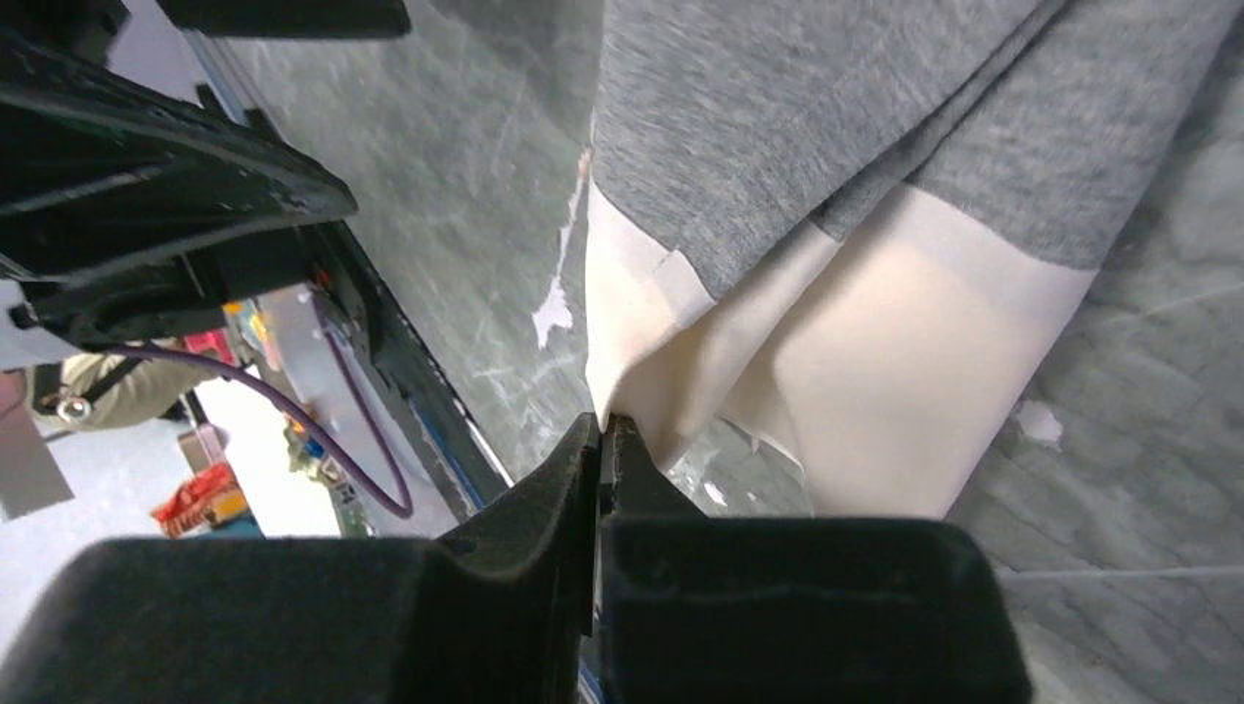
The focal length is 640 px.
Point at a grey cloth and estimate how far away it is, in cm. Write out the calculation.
Position in the image: (784, 103)
Edge pixels: (596, 149), (1165, 149)
Span in pixels = 1165 - 596 = 569 px
Actual span: about 8.8 cm
Distance from the camera = focal length * actual span / span in pixels = 640 * 8.8 / 569 = 9.9 cm
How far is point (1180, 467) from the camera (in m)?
0.09
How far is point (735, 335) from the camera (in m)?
0.12
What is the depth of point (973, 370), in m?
0.10
